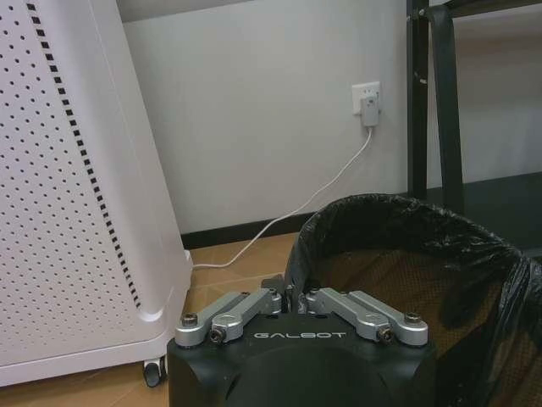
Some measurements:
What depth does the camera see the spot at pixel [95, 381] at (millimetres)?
about 655 mm
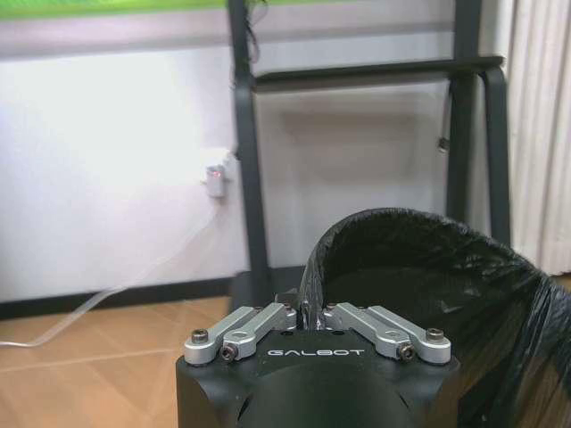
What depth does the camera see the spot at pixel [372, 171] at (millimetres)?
about 1014 mm
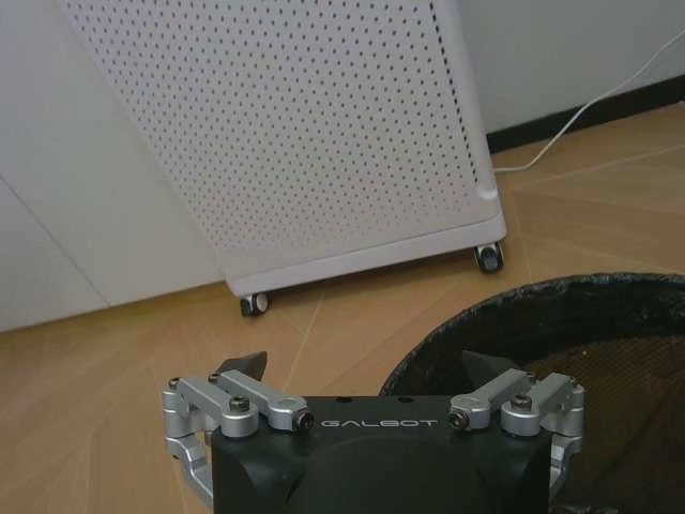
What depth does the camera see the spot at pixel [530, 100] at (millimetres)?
about 1063 mm
